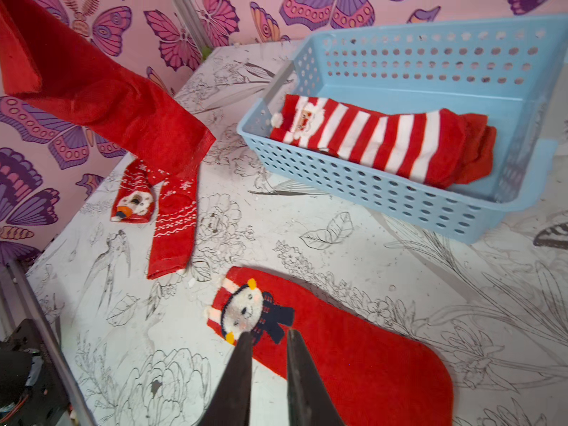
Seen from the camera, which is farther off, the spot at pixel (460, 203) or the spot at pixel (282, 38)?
The spot at pixel (282, 38) is deeper.

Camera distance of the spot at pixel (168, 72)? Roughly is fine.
Maybe 67 centimetres.

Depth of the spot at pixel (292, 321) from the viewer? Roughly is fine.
Around 26 centimetres.

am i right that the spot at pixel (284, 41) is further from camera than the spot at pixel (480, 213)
yes

